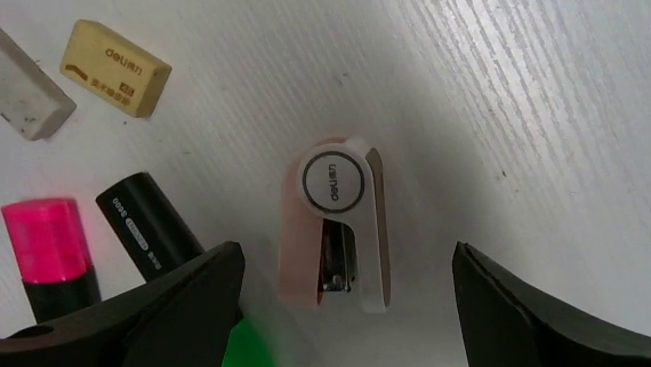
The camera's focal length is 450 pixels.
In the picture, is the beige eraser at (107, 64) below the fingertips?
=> No
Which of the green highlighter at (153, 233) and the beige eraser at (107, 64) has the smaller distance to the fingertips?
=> The green highlighter
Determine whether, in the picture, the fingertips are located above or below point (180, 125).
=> Below
